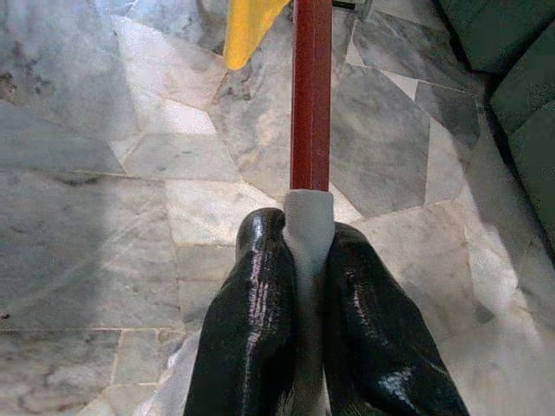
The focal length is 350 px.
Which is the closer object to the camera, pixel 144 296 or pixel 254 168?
pixel 144 296

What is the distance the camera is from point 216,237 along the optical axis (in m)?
0.735

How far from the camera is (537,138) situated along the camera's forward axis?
3.048 feet

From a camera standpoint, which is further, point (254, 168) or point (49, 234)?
point (254, 168)

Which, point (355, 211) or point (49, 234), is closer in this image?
point (49, 234)

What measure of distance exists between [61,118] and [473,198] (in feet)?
3.474

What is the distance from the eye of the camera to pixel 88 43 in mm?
847

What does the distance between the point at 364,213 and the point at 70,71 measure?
770mm

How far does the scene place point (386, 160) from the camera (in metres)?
0.946

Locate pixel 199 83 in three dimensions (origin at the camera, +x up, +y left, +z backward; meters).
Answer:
(0.317, 0.207, -0.886)

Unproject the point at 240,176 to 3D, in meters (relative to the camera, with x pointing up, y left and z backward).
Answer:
(0.073, 0.092, -0.810)

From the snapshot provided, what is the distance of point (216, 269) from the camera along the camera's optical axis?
0.708m

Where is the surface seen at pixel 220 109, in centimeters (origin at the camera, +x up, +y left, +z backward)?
(24.6, 14.9, -87.1)

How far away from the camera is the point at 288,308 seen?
62 mm

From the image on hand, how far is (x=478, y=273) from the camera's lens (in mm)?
887

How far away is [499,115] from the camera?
1070 mm

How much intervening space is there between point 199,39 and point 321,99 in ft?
3.273

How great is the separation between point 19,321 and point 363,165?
2.622 feet

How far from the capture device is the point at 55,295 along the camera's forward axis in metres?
0.616

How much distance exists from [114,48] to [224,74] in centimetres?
27.3

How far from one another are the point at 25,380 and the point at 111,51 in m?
0.728
